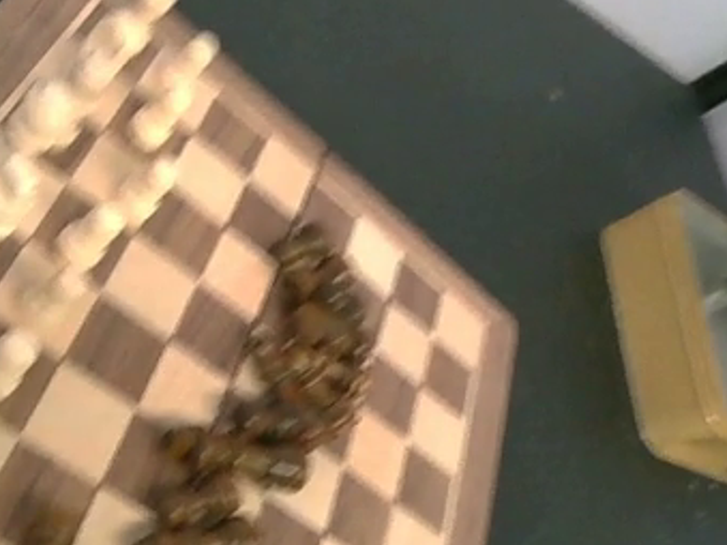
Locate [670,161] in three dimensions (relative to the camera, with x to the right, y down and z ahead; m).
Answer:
(0.275, -0.098, 0.792)

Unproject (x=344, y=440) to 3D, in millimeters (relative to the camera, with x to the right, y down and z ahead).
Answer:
(-8, 68, 336)

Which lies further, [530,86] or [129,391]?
[530,86]

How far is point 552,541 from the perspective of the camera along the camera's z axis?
17.50 inches

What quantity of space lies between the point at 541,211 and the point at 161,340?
0.354 m

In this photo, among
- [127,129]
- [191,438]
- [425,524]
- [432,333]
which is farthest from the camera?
[432,333]

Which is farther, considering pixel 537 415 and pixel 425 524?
pixel 537 415

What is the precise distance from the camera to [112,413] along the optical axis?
269 millimetres

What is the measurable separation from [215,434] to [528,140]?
15.96 inches

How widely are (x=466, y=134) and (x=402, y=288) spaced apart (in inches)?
7.39

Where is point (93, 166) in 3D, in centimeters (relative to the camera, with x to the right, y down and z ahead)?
(-9.9, -3.9, 30.6)

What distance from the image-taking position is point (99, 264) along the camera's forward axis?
291 mm

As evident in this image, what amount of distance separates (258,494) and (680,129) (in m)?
0.686

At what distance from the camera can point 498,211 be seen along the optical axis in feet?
1.794

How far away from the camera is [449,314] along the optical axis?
16.63 inches

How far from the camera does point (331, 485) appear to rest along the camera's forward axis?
12.67 inches

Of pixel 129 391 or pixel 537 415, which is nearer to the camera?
pixel 129 391

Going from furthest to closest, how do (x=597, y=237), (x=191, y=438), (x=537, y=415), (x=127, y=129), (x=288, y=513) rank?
(x=597, y=237)
(x=537, y=415)
(x=127, y=129)
(x=288, y=513)
(x=191, y=438)

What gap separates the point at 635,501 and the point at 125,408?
360 mm

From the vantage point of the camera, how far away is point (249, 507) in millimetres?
291

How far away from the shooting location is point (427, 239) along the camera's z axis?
47.9 cm

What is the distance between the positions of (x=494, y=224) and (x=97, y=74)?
0.313 metres

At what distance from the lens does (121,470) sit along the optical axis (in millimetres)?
263
